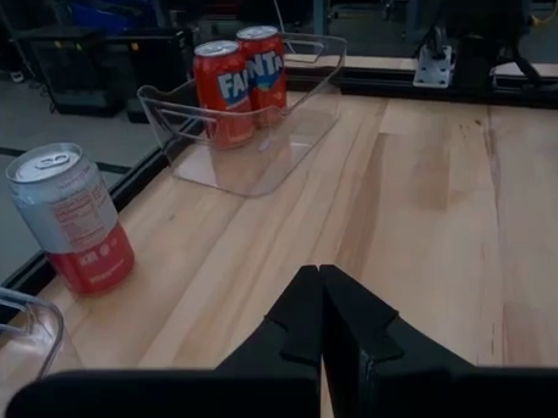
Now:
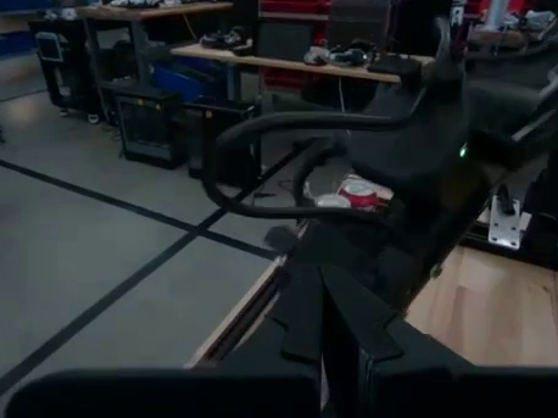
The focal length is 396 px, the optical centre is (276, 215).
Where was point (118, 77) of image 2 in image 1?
[37, 27]
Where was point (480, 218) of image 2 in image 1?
[405, 67]
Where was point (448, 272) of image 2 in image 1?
[369, 122]
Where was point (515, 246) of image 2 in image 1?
[444, 85]
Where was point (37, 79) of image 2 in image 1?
out of view
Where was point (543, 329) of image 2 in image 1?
[474, 159]
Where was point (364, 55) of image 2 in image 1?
out of view
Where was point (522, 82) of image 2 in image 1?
moved
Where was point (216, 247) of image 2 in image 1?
hidden
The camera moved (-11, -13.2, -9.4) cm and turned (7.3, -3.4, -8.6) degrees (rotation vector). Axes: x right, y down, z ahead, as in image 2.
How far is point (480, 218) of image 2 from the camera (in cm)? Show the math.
In image 1: (405, 67)
Lens distortion: small
Without the rotation = (405, 67) rotated by (-7.3, 3.4, 8.6) degrees = (443, 141)
Shift in y = 141 - 218 = -77 px
Pixels from centre = 141 - 215 = -74 px
Depth = (focal length * move down - pixels from centre * move ahead) / shift = (396 * (-13.2) - (-74) * (-9.4)) / (-77) = (-5227.2 - 695.6) / (-77) = -5922.8 / (-77) = 76.9 cm
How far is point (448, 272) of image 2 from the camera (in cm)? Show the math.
In image 1: (369, 122)
Lens distortion: small
Without the rotation = (369, 122) rotated by (-7.3, 3.4, 8.6) degrees = (401, 189)
Shift in y = 189 - 272 = -83 px
Pixels from centre = 189 - 215 = -26 px
Depth = (focal length * move down - pixels from centre * move ahead) / shift = (396 * (-13.2) - (-26) * (-9.4)) / (-83) = (-5227.2 - 244.4) / (-83) = -5471.6 / (-83) = 65.9 cm
